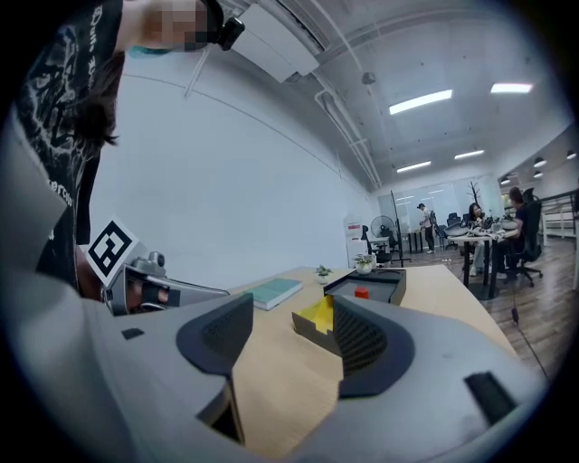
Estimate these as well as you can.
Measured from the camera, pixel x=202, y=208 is 0.7 m away.
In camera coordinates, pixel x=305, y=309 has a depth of 0.3 m.
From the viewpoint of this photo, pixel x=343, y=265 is 2.0 m away.
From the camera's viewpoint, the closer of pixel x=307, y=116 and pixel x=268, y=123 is pixel x=268, y=123.
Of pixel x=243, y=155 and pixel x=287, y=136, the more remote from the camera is pixel x=287, y=136.
